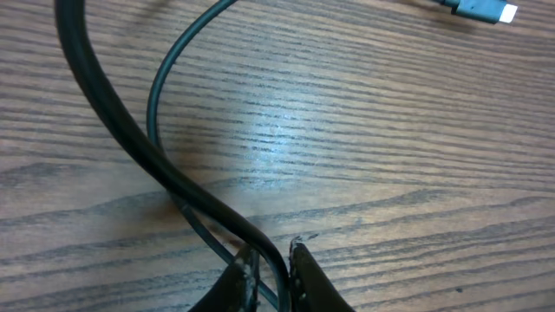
Checking: how far is the point at 409,66 from my camera right now (cm)?
15.2 cm
how far is it the point at 365,185 to the point at 409,66
Measure in cm.
7.0 cm
What's the spatial distance between the point at 431,154 and the point at 353,282 (cm)?
8.1 cm
Compute the depth of the point at 431,154 in camera coordinates. Measure in cm.
15.5 cm
At what distance from the camera does the point at 440,144 appear (cm)?
15.6 cm
